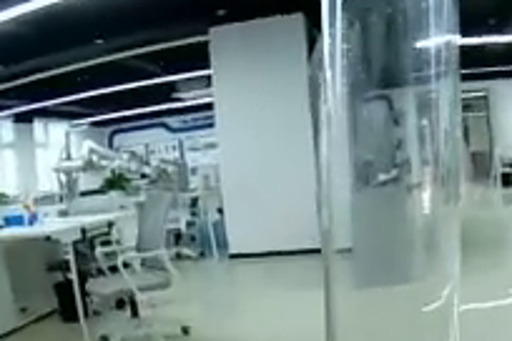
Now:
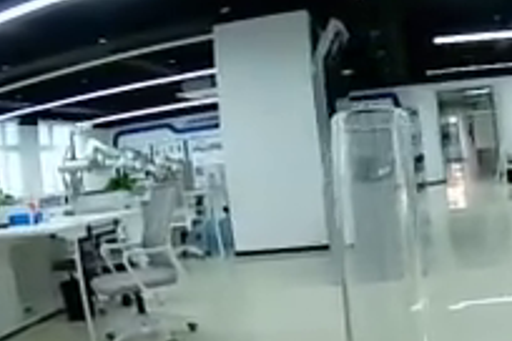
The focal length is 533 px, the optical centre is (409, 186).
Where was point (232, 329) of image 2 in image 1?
[224, 332]
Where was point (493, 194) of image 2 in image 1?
[487, 198]
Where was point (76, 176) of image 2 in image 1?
[71, 177]
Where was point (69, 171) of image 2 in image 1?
[64, 172]
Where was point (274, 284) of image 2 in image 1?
[267, 287]
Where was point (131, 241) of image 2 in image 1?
[126, 244]
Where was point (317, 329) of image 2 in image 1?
[309, 333]
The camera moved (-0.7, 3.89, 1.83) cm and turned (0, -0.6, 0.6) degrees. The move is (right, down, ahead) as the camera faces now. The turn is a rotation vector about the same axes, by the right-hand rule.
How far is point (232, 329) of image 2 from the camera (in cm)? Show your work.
Match in image 1: (224, 332)
Lens distortion: too large to triangulate
Depth: about 291.2 cm
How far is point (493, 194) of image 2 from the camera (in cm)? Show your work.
Match in image 1: (487, 198)
Lens distortion: small
Without the rotation = (487, 198) rotated by (0, 0.6, -0.6) degrees = (493, 197)
Shift in y = 197 - 194 = 3 px, too small to triangulate
Depth: about 577.0 cm
